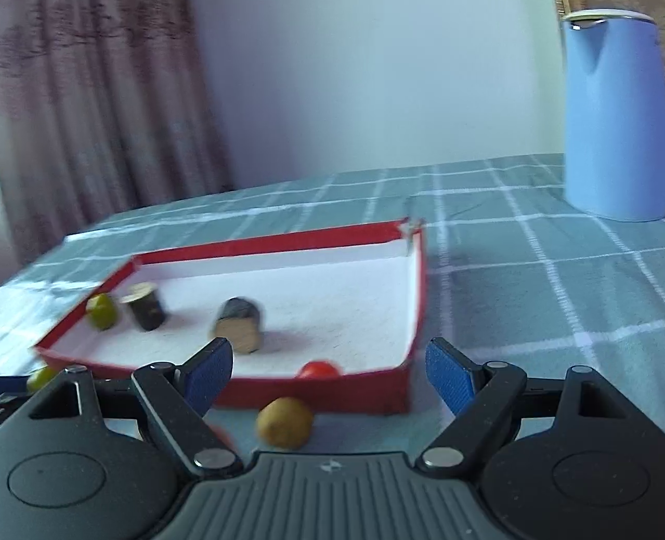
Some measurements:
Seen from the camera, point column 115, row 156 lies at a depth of 41.1 inches.
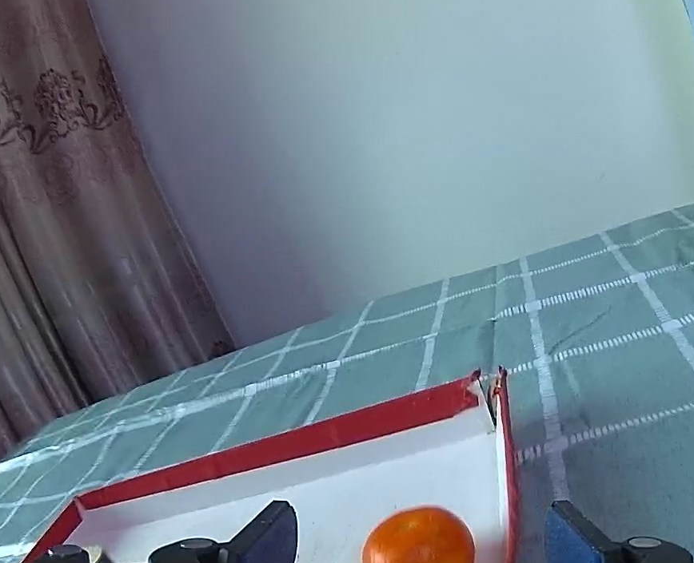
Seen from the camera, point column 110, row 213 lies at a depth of 53.5 inches.
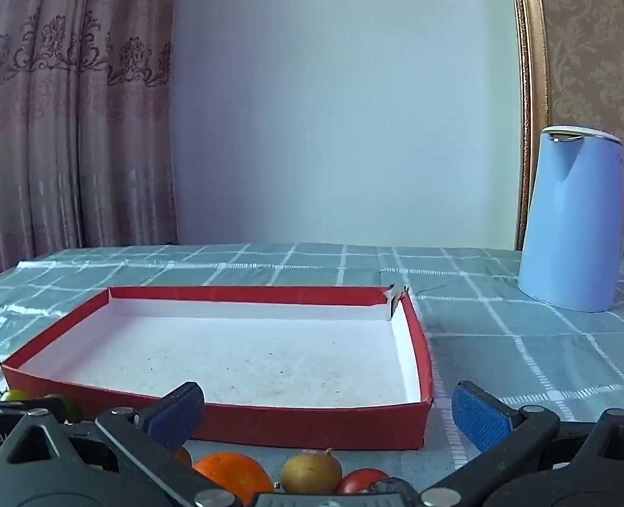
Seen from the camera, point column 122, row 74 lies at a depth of 46.0 inches.
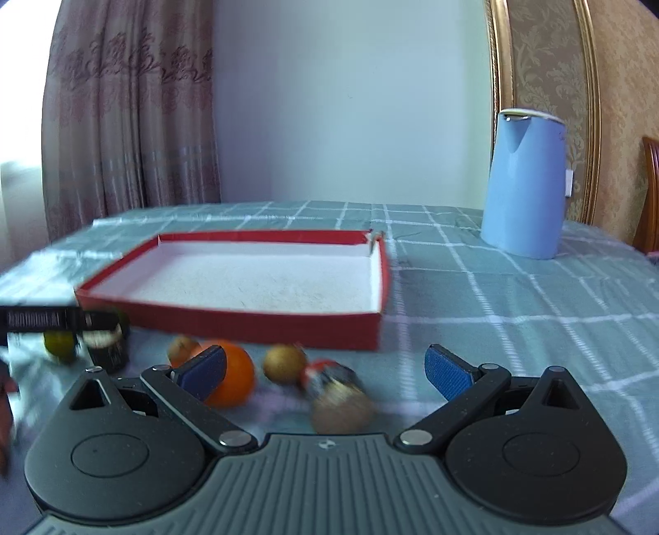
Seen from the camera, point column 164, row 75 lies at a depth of 39.9 inches.
